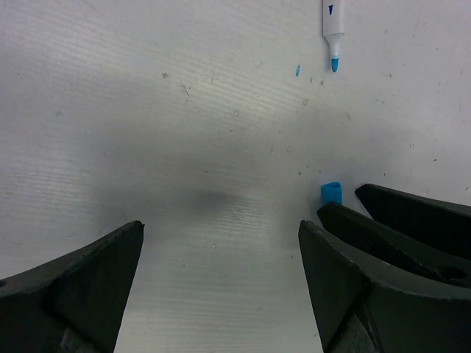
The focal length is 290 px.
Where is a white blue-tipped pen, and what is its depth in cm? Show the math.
Location: (333, 21)
Edge pixels: (324, 36), (343, 36)
Size in pixels = 343 − 324 = 19 px
Actual size ≈ 1.1 cm
Depth = focal length × actual size ÷ size in pixels = 290 × 1.1 ÷ 19 = 16.8 cm
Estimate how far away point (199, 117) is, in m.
0.162
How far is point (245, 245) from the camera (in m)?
0.191
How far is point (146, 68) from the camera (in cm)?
14.8
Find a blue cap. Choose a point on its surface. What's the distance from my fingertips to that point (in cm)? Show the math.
Where the fingertips would meet: at (224, 226), depth ≈ 14.8 cm
Blue cap: at (331, 190), depth ≈ 19.3 cm
Forward = object depth − fingertip depth = 19.3 − 14.8 = 4.5 cm
Right of the fingertips ≈ 7.0 cm
Down from the fingertips ≈ -1.6 cm
Straight-line distance = √(forward² + right² + down²) = √(4.5² + 7.0² + (-1.6)²) = 8.5 cm
